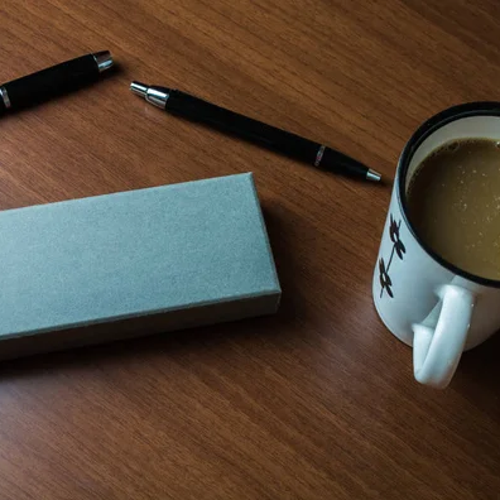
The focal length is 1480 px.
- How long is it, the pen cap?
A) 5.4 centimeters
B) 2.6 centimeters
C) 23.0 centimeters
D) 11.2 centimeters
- A
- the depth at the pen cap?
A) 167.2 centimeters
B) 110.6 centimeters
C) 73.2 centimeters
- C
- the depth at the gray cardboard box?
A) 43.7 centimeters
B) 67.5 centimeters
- B
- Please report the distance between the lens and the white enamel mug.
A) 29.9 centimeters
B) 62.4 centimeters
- B
